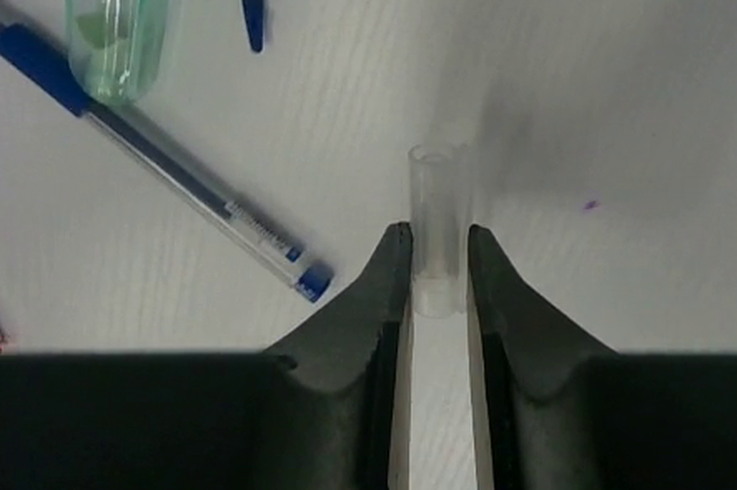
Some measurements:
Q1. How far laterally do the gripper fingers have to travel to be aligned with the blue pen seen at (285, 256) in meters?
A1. left by 0.045

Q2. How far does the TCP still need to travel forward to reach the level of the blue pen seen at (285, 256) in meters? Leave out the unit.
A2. 0.016

